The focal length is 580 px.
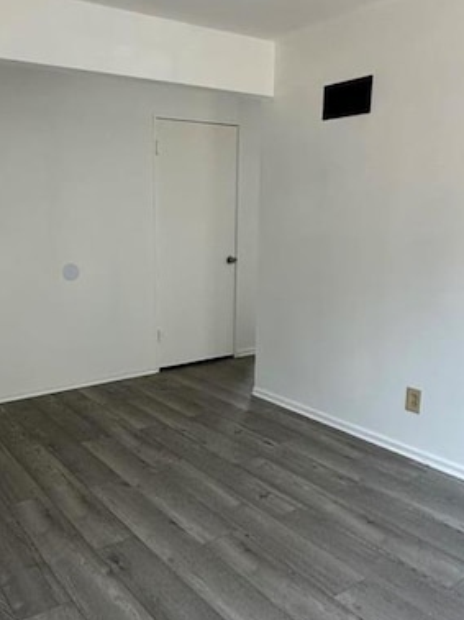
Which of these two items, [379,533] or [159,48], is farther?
[159,48]

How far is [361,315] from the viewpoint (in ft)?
11.0

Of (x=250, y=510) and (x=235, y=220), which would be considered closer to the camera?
(x=250, y=510)

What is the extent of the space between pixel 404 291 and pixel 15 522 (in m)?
2.22

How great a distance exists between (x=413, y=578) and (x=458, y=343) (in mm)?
1193

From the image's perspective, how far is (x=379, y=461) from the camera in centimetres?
312

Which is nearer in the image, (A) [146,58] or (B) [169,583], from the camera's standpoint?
(B) [169,583]

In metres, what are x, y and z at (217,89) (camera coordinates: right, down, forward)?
(-0.11, -1.31, 3.51)

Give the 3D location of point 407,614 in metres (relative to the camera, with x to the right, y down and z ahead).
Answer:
(0.58, 1.03, 1.97)

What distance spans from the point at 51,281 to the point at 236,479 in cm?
204

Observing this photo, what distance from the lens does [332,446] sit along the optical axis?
130 inches

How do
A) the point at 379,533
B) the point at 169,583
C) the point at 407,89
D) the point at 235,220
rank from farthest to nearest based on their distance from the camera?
the point at 235,220, the point at 407,89, the point at 379,533, the point at 169,583

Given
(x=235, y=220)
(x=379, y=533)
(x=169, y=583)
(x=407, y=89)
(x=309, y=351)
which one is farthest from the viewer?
(x=235, y=220)

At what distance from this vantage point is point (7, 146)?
3709 mm

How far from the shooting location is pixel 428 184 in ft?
9.75

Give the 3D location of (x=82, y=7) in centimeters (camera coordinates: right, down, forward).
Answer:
(-75, -149, 284)

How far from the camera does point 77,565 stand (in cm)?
214

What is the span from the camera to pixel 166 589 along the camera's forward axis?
203 cm

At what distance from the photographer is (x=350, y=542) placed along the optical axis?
2380 millimetres

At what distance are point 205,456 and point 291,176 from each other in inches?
71.4

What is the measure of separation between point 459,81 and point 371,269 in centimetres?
100

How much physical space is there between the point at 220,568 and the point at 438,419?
1.46m

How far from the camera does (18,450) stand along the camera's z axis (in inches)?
123
